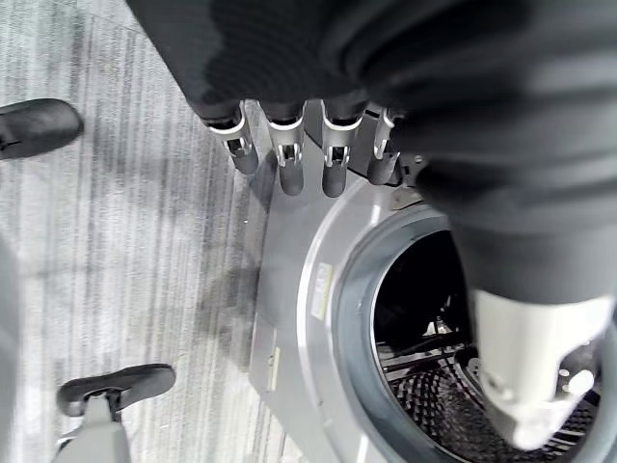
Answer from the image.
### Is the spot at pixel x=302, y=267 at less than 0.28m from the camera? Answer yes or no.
no

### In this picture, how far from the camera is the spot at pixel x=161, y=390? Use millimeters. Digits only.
543

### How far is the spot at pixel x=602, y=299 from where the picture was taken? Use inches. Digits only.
2.5

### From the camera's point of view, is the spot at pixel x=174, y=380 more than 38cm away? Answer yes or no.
yes

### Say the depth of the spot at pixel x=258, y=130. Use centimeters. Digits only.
59.9

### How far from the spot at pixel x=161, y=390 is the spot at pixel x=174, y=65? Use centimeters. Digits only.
60.7

